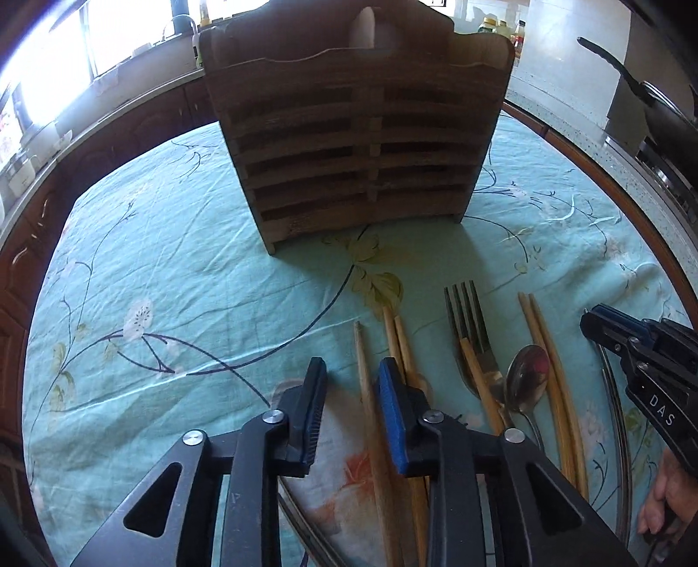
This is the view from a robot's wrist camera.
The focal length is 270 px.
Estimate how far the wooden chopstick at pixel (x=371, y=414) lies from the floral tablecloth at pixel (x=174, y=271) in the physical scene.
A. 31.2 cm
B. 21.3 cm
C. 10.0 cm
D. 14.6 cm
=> D.
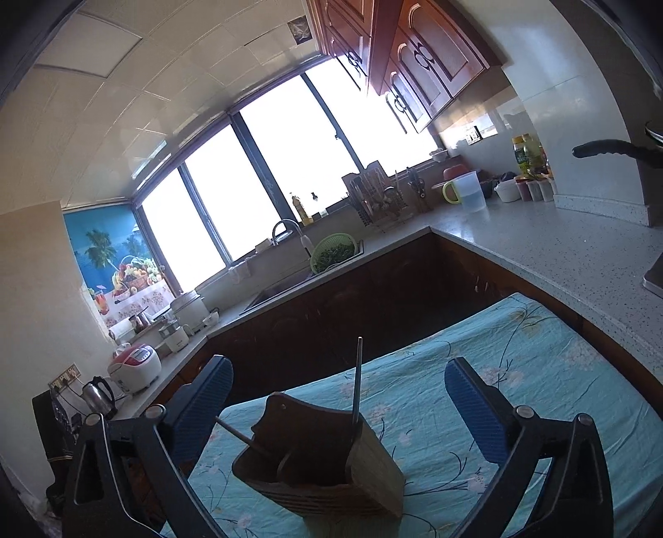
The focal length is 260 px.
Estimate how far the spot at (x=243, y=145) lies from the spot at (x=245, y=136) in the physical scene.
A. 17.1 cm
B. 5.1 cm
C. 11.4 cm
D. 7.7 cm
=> D.
